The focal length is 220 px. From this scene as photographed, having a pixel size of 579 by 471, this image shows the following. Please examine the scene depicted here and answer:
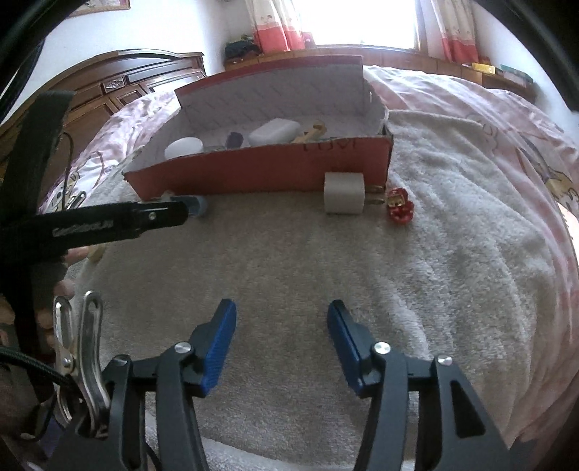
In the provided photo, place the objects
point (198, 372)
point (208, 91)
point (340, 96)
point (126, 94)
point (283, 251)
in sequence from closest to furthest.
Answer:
point (198, 372) → point (283, 251) → point (340, 96) → point (208, 91) → point (126, 94)

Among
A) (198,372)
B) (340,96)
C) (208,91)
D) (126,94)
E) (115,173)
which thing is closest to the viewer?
(198,372)

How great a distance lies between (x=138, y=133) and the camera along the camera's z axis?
1.729 ft

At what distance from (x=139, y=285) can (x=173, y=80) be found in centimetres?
169.9

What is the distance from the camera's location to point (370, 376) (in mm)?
64

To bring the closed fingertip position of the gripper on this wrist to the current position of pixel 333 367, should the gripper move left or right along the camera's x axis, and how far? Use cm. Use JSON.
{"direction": "right", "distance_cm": 2.7}

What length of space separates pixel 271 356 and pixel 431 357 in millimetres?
92

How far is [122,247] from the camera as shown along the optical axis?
198 mm

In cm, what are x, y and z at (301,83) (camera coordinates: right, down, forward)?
(2.8, -21.1, 22.8)

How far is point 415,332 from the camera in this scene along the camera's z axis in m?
0.10

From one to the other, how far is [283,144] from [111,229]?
0.403ft

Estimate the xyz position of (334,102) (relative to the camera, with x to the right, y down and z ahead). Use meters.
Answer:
(0.073, -0.192, 0.242)

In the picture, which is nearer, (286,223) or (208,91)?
(286,223)

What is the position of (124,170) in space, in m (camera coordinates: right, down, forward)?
(-0.183, -0.092, 0.203)

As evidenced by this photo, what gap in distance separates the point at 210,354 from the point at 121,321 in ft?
0.43

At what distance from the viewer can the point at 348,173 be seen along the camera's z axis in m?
0.15

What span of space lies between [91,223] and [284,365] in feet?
0.42

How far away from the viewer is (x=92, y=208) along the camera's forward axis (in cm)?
8.3

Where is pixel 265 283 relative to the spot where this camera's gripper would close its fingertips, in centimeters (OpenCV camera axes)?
(-1.0, -1.4, 1.2)

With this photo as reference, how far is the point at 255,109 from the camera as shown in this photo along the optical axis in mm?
274

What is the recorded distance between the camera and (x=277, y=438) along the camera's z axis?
86 mm

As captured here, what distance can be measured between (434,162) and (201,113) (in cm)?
32.7

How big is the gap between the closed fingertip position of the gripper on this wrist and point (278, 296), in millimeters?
8

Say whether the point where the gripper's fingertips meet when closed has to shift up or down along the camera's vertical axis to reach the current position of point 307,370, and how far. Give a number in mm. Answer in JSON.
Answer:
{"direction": "down", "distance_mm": 30}

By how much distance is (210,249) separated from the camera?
6.60 inches

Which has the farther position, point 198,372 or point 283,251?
point 283,251

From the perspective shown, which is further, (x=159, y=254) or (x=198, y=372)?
(x=159, y=254)
